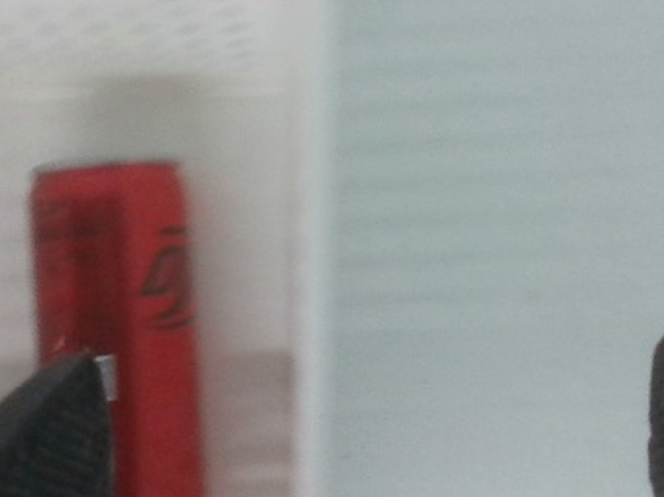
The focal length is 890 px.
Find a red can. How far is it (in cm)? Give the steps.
Position in the image: (114, 329)
Edge pixels: (38, 356), (196, 346)
Span in the image = sqrt((196 - 38)^2 + (356 - 346)^2) = 158 px
Real span: about 5.0 cm
Depth = focal length * real span / span in the image = 890 * 5.0 / 158 = 28.2 cm
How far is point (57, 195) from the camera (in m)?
0.29
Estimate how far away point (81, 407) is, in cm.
10.7
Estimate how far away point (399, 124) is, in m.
0.37
